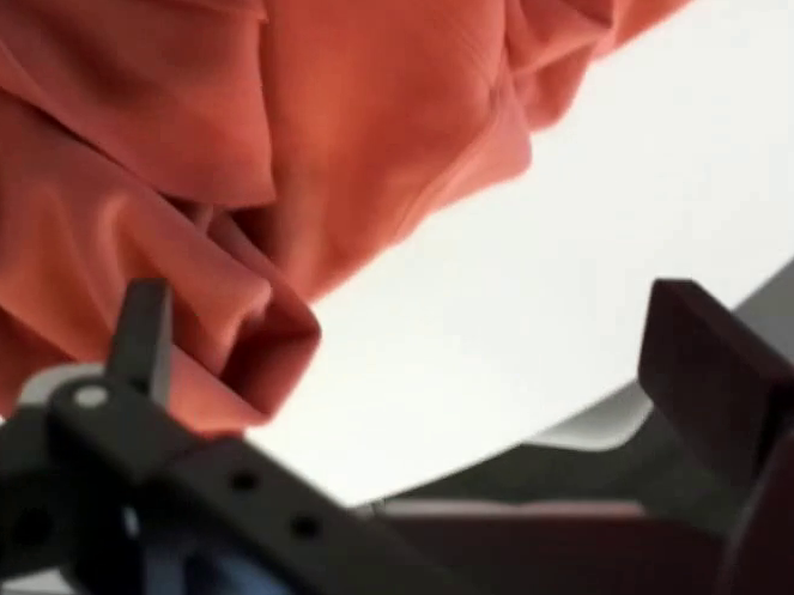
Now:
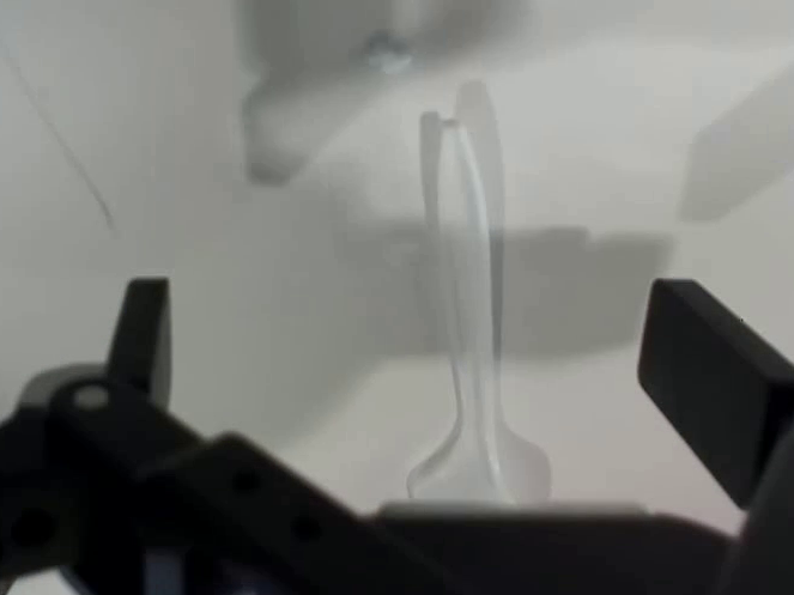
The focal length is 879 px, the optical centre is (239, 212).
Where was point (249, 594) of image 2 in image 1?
on the gripper
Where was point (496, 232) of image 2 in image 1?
out of view
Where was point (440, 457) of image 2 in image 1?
out of view
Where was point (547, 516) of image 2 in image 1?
on the gripper
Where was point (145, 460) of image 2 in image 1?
on the gripper
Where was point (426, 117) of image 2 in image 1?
out of view
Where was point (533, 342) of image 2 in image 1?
out of view
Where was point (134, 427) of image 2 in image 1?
on the gripper
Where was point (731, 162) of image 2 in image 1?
out of view
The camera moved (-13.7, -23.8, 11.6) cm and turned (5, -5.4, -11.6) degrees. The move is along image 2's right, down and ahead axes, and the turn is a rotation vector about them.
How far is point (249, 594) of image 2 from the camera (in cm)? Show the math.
In image 1: it moves with the camera, so can't triangulate
Estimated depth: about 8.2 cm
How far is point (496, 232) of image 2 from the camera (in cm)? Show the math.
In image 1: out of view, so can't triangulate
Estimated depth: about 19.2 cm
